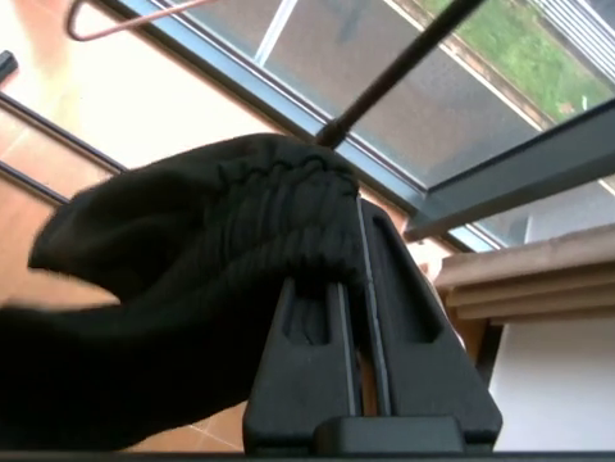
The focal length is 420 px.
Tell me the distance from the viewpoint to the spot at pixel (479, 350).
Somewhere near 1.53 m.

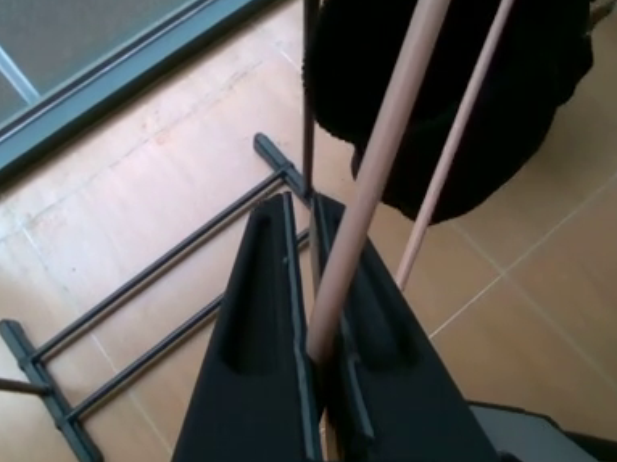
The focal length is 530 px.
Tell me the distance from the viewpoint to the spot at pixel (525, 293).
Somewhere near 1.21 m.

